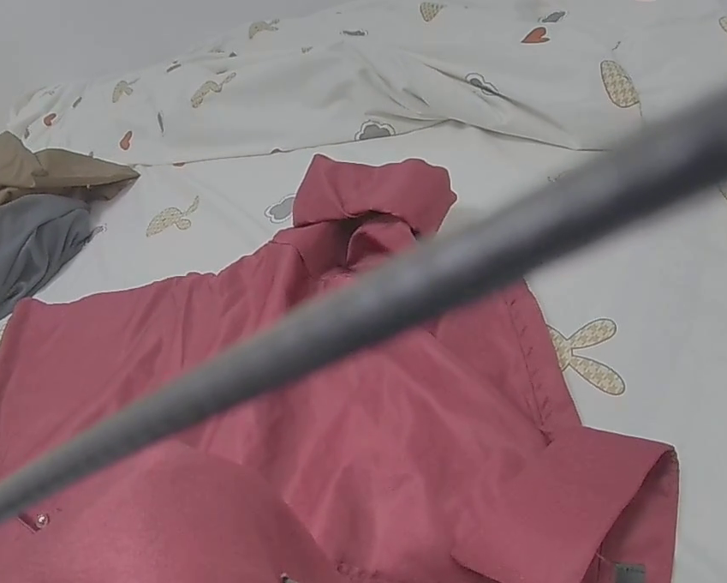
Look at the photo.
Which of these two is further from the camera: point (215, 73), point (417, 538)? -> point (215, 73)
Who's closer to the camera, point (342, 527) or point (315, 465)? -> point (342, 527)
Point (237, 249) and point (649, 392): which one is nearer to the camera? -> point (649, 392)
Next, the distance between point (237, 249) and point (342, 527). -> 31.0cm
If I'm looking through this camera, how far away is point (52, 33)? -> 104.8cm
Roughly how far is point (417, 538) from point (649, 392) in the actual scene? -> 15.5cm
